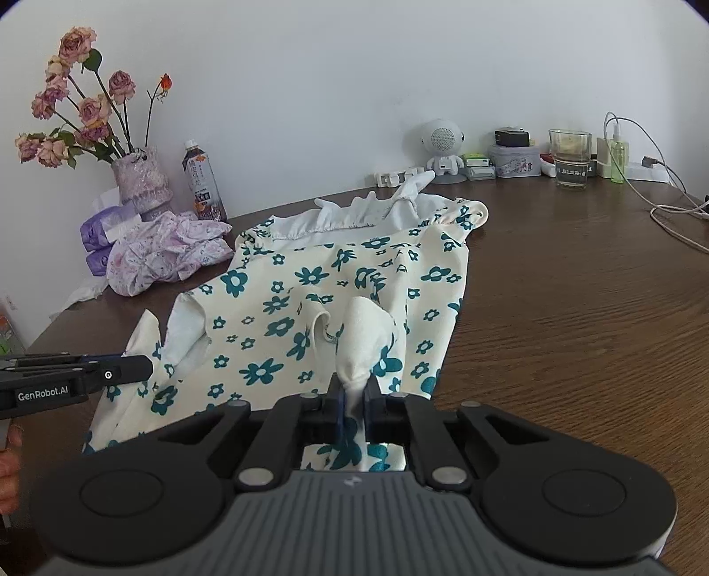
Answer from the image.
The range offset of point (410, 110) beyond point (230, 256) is 5.5 inches.
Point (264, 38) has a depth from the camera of 20.8 inches.
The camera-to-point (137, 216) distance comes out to 22.5 inches.
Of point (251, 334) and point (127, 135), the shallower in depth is point (251, 334).
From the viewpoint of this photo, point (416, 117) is 24.4 inches away.
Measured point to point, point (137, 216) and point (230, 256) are 12.0 inches apart.
